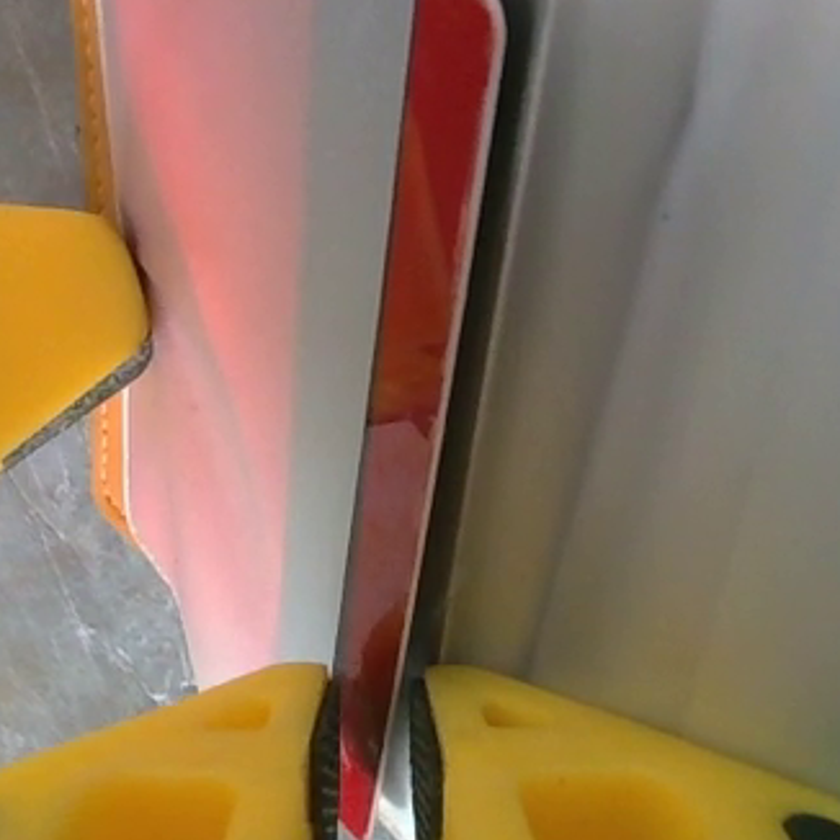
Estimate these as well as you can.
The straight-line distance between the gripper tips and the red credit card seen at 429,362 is 39 millimeters.
